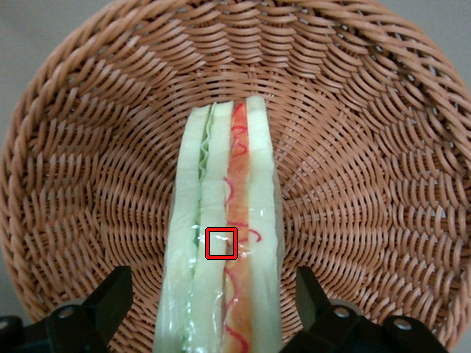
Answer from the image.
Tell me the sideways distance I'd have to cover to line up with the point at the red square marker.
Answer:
right 5 millimetres
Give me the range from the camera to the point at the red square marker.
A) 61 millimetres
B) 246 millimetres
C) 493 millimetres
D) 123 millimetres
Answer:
D) 123 millimetres
